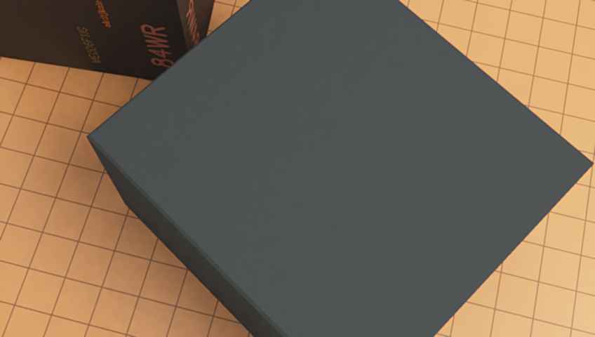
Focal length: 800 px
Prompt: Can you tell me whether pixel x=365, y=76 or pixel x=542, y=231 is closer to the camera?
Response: Pixel x=365, y=76

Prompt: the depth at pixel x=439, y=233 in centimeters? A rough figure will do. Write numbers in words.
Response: Twenty centimetres

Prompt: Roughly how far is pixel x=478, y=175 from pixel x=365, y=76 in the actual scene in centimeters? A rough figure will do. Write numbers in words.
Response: Four centimetres

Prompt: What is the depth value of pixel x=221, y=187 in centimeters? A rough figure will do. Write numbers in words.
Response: Twenty centimetres

